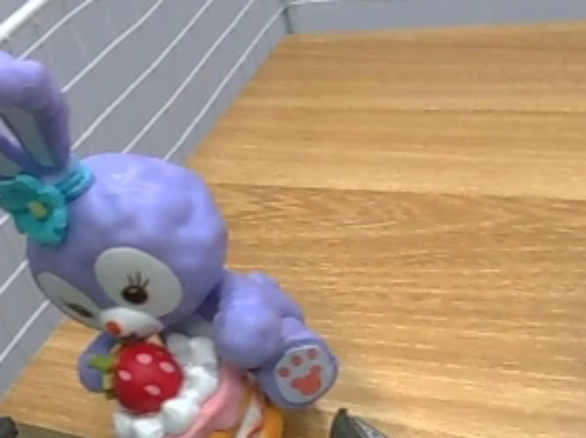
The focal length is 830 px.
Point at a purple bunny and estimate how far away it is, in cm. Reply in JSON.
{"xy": [125, 230], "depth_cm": 12.9}
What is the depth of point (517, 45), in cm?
25.3
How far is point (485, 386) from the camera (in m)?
0.160
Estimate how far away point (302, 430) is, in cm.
16.4
